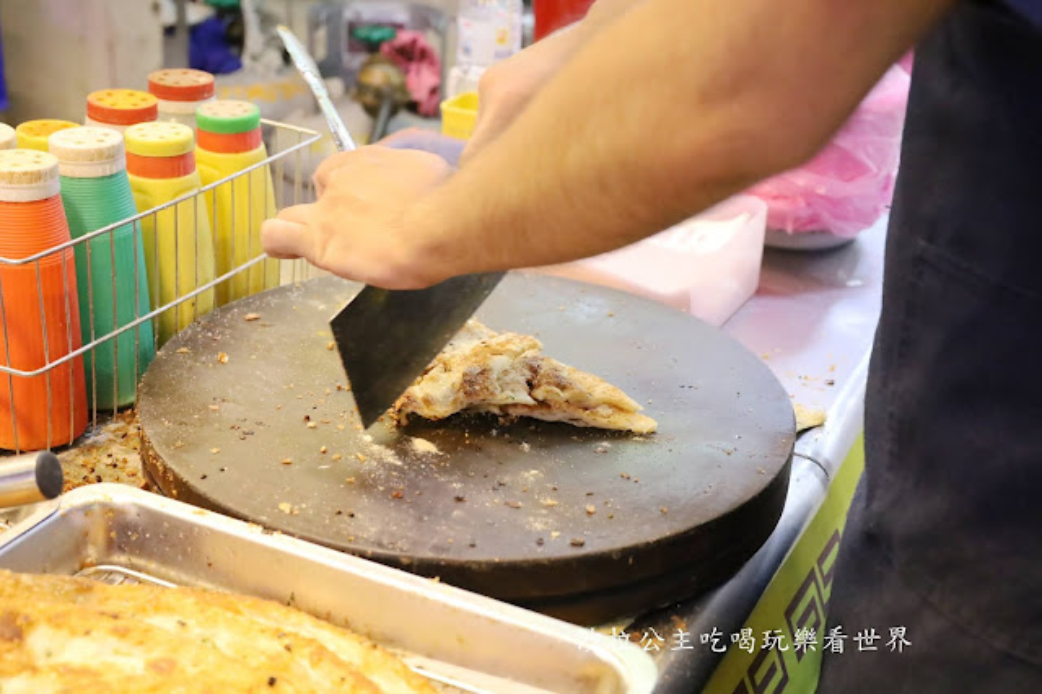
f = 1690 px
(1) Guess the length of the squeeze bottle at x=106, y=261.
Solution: approx. 7.4 inches
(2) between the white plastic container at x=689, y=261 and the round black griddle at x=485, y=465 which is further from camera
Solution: the white plastic container
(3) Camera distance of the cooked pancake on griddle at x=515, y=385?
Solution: approx. 44.3 inches
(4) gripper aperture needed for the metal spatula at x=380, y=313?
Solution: approx. 4.3 inches
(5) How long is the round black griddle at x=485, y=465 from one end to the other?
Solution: approx. 16.2 inches
